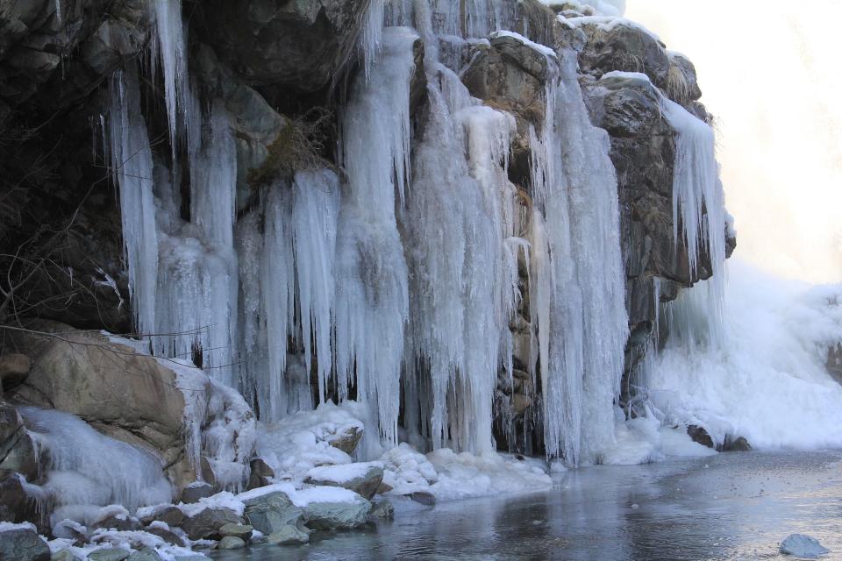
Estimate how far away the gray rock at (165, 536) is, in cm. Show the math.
Opposite edges: (148, 527), (185, 546)
Physical span ~ 37.1 cm
Span in pixels = sqrt((185 - 148)**2 + (546 - 527)**2) = 42 px
Focal length ~ 880 px
Depth = focal length * physical span / span in pixels = 880 * 37.1 / 42 = 777.3 cm
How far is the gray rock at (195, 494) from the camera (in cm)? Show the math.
Opposite edges: (179, 500), (213, 486)
Physical span ~ 37.0 cm
Span in pixels = sqrt((213 - 179)**2 + (500 - 486)**2) = 37 px
Depth = focal length * physical span / span in pixels = 880 * 37.0 / 37 = 880.0 cm
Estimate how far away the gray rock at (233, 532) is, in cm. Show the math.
Opposite edges: (219, 529), (252, 535)
Physical span ~ 31.8 cm
Span in pixels = sqrt((252 - 219)**2 + (535 - 529)**2) = 34 px
Depth = focal length * physical span / span in pixels = 880 * 31.8 / 34 = 823.1 cm
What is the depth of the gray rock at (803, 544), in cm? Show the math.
Opposite edges: (780, 542), (828, 551)
Physical span ~ 38.2 cm
Span in pixels = sqrt((828 - 780)**2 + (551 - 542)**2) = 49 px
Depth = focal length * physical span / span in pixels = 880 * 38.2 / 49 = 686.0 cm
